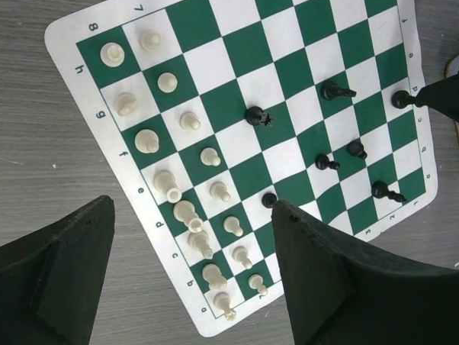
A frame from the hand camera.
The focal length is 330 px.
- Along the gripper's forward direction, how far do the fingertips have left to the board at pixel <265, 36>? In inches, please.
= 7
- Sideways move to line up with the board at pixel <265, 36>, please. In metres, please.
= right by 0.06
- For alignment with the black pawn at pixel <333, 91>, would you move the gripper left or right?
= right
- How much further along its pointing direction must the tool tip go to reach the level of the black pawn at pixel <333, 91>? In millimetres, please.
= 169
